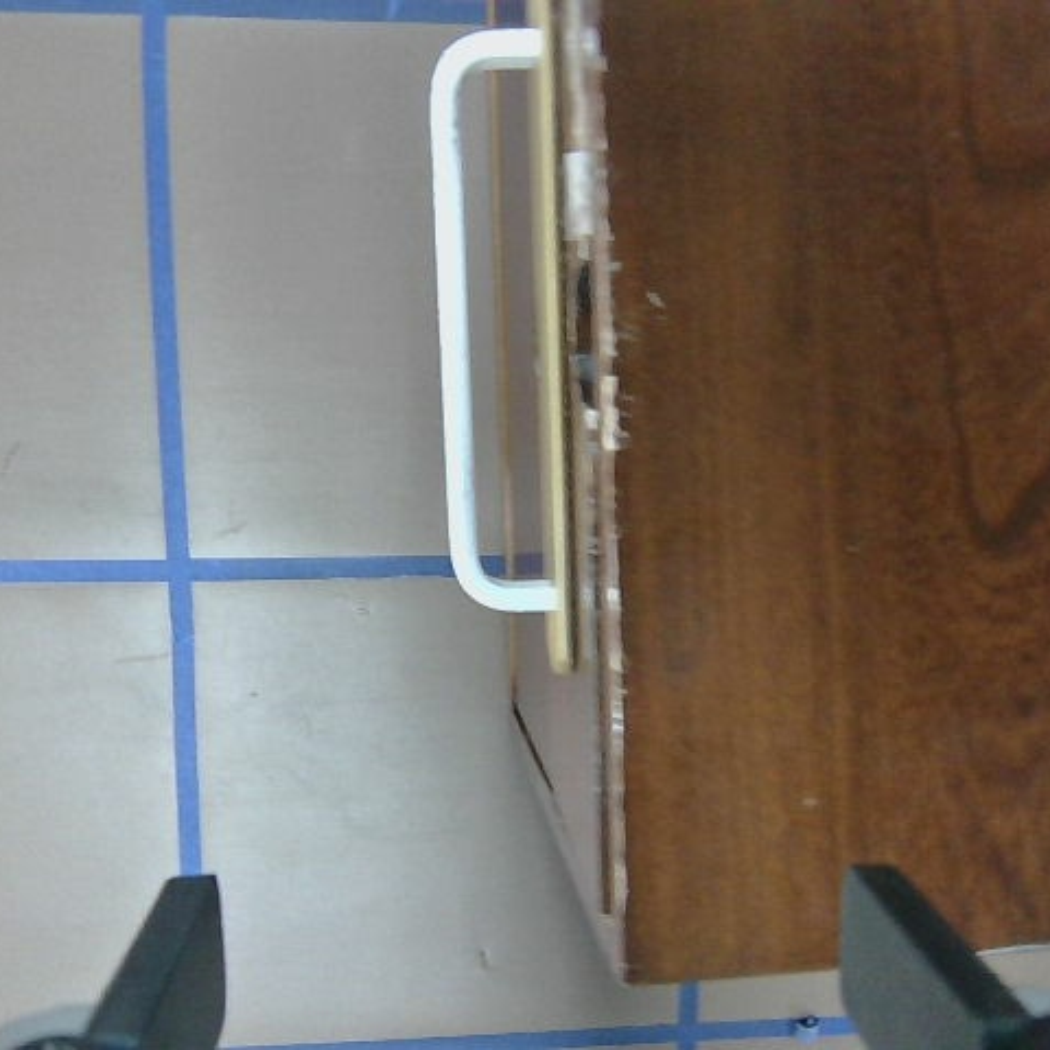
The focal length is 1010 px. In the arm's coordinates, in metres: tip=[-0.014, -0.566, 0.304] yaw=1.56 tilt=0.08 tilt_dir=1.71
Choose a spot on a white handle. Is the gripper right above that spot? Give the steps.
White handle: pixel (495, 49)
Spot straight below the gripper: (422, 587)
Gap right in the picture ~ 0.016 m
Gap up in the picture ~ 0.179 m
Picture right, in the arm's axes = (cos(yaw), sin(yaw)) = (cos(1.56), sin(1.56)) = (0.011, 1.000)
Picture up, in the arm's axes = (-sin(yaw), cos(yaw)) = (-1.000, 0.011)
Move = gap right * picture right + gap up * picture up = 0.016 * (0.011, 1.000) + 0.179 * (-1.000, 0.011) = (-0.179, 0.018) m
Goal = tip + move = (-0.014, -0.566) + (-0.179, 0.018) = (-0.193, -0.548) m
Distance to move = sqrt((-0.179)**2 + 0.018**2) = 0.180 m
Lined up (within 0.02 m)? 0.180 >= 0.02, so no
